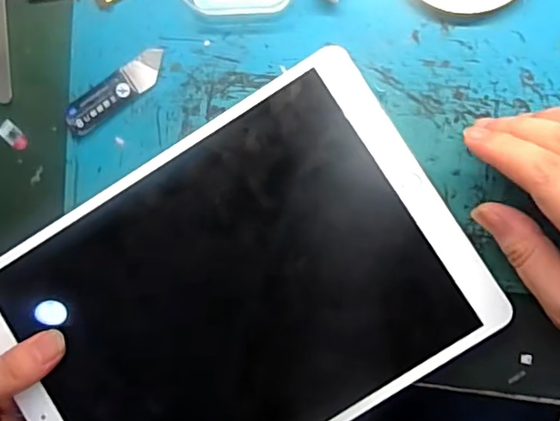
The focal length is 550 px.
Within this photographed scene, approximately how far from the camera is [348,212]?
292 millimetres

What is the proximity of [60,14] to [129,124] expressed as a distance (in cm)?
7.8

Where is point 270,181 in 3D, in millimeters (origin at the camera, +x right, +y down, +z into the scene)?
(-5, -16, 293)

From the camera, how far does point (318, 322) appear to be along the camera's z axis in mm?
289

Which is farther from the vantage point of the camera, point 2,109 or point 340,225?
point 2,109

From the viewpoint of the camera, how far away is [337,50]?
29.7 centimetres

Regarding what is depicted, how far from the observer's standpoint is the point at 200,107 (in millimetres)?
313

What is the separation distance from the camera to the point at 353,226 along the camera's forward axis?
11.49 inches

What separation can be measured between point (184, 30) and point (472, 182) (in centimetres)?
18.1

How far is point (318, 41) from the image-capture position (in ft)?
0.99

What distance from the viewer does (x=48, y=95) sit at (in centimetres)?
32.6

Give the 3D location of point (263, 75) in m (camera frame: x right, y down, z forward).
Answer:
(-0.009, -0.076, 0.308)

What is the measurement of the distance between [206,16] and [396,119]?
122mm

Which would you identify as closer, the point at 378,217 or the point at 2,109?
the point at 378,217

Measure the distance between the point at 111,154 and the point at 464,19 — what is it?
0.21 metres

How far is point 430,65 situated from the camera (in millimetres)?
296

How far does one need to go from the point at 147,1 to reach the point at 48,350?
8.01 inches

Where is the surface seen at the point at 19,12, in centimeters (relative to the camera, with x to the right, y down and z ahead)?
(-15.7, -11.9, 33.0)

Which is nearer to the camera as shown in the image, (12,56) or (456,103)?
(456,103)

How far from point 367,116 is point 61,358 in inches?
8.18

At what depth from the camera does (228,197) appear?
29.3cm
